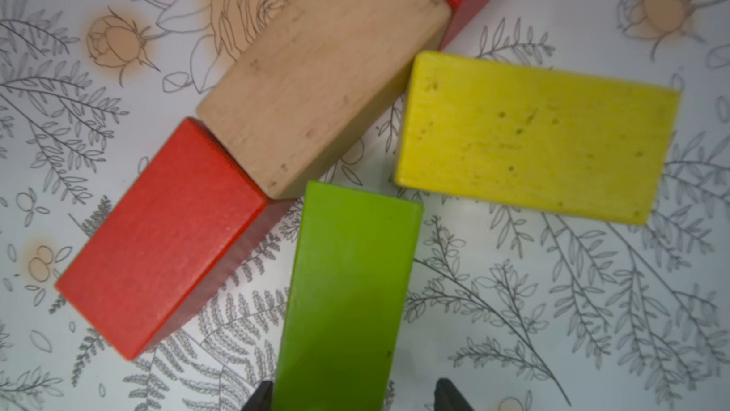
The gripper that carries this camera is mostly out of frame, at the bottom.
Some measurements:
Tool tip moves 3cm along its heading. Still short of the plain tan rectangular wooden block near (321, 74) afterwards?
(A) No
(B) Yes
A
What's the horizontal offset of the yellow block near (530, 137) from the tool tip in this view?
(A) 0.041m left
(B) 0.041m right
B
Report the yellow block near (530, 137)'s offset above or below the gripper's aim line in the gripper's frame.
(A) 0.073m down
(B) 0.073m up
B
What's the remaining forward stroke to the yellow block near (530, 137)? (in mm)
9mm
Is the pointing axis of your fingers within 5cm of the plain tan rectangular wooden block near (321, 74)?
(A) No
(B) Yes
A
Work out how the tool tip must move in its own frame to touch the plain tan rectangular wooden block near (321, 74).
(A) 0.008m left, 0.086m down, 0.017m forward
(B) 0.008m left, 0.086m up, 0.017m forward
B
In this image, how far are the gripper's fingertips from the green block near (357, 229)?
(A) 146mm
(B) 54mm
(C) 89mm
B
